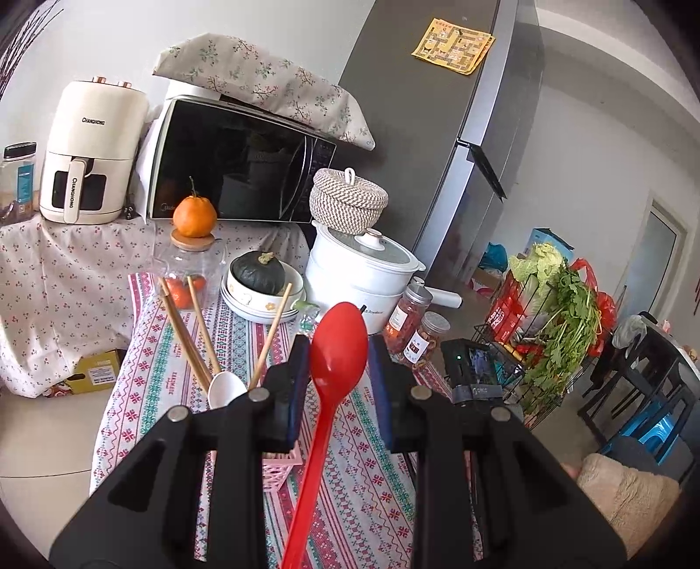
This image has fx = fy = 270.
[request] The spot at (277,122) or the spot at (445,177): which one is farther away from the camera?
[reply] the spot at (445,177)
[request] If you stretched a string from the spot at (463,196) straight to the spot at (277,122), how long would it be? Roughly is fine.
[reply] 20 inches
[request] In this image, which is closer: the spot at (294,391) or the spot at (239,240)?
[reply] the spot at (294,391)
[request] Which is further off, the spot at (158,226) or the spot at (250,63)?
[reply] the spot at (158,226)
[request] distance from camera to the spot at (463,196)? Roughly is fine.
[reply] 26 inches
[request] Measure the straight-line distance from the spot at (239,240) to the spot at (158,226). Roughly is fine.
[reply] 9 inches
